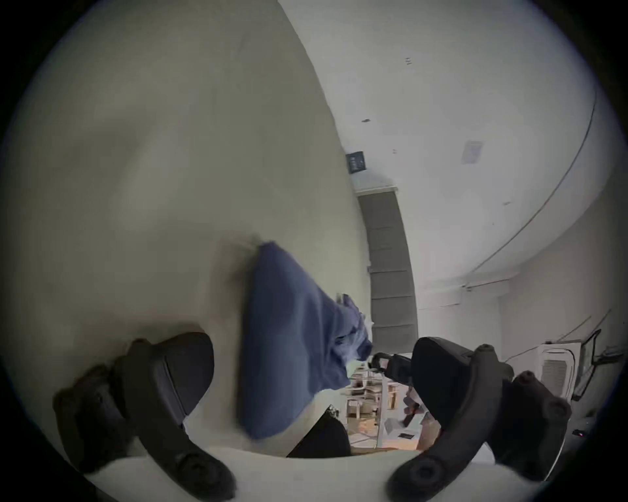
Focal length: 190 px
Q: Please compare the surface at (415,154) and the surface at (209,241) and say which is nearer to the camera. Format: JSON
A: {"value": "surface at (209,241)"}
Q: is the surface at (320,170) closer than 20 centimeters to the camera
Format: JSON
A: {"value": false}
Q: Along the viewing direction, how far away is the surface at (453,291) in cm? Format: JSON
A: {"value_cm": 414.6}
Q: Distance between the surface at (415,154) and the surface at (198,170) please
Use cm. Format: JSON
A: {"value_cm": 137.9}
Q: So how far away from us is the surface at (277,226) in this picture in cm? Format: JSON
A: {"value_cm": 17.3}
Q: how far is the surface at (172,248) from the surface at (320,170) in real life
Use cm. Format: JSON
A: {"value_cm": 34.2}
